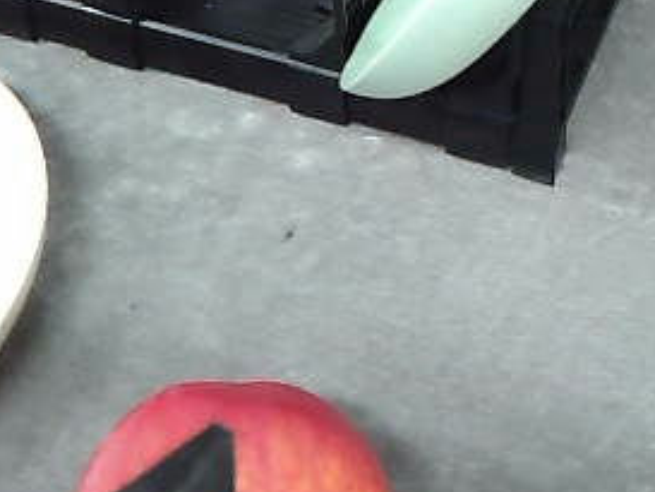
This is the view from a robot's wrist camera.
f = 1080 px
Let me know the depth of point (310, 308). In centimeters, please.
35.8 centimeters
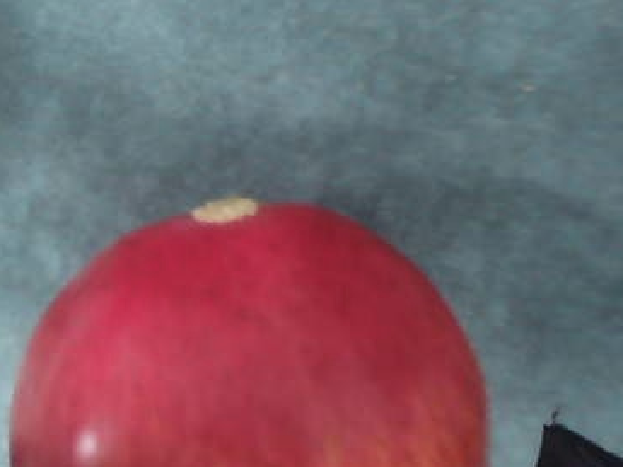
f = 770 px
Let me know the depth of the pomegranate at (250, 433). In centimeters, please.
9.2 centimeters
